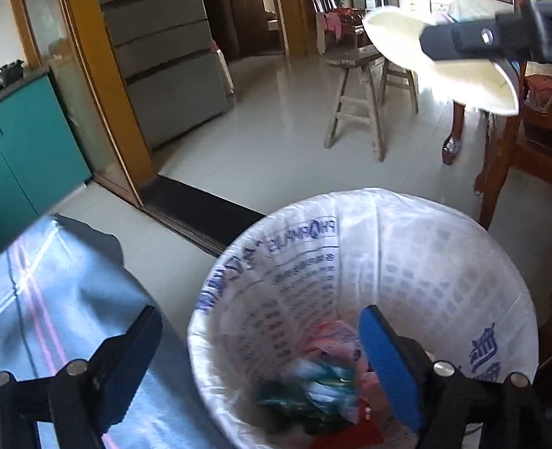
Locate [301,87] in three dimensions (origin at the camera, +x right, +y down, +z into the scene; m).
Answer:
(0.231, -1.169, 2.322)

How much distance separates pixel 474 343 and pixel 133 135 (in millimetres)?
1439

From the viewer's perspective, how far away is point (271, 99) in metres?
2.15

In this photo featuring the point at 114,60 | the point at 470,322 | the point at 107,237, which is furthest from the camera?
the point at 114,60

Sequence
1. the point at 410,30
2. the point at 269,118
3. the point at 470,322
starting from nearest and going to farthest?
the point at 410,30, the point at 470,322, the point at 269,118

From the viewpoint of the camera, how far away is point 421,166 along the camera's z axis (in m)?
1.20

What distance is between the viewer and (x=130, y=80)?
4.459ft

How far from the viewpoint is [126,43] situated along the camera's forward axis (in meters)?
1.24

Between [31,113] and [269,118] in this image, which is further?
[269,118]

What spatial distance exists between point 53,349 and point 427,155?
58.86 inches

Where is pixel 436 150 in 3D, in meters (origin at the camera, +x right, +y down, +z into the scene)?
(0.812, -0.376, 1.292)

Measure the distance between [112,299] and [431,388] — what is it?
241 millimetres

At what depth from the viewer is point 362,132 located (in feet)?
4.92

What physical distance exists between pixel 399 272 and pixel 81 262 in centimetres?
35.3

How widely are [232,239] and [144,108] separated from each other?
107.2 centimetres

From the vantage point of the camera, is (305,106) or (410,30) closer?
(410,30)

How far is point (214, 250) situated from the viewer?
968 mm

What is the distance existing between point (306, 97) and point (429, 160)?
118.7cm

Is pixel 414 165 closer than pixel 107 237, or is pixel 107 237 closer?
pixel 107 237

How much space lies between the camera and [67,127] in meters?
1.29

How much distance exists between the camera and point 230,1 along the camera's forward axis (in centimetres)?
359.9

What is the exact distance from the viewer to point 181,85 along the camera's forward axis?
1.63 meters

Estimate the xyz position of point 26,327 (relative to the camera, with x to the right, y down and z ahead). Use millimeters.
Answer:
(-248, 102, 200)
